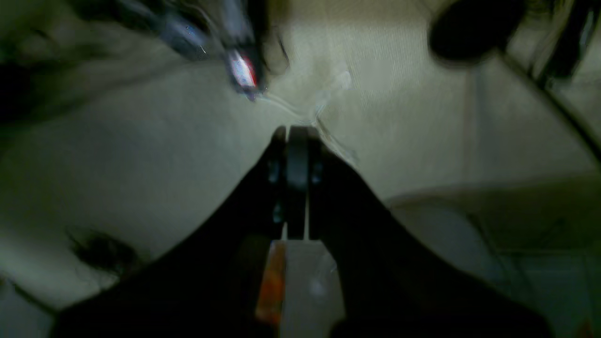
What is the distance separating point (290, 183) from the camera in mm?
88

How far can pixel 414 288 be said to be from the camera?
4.9 cm
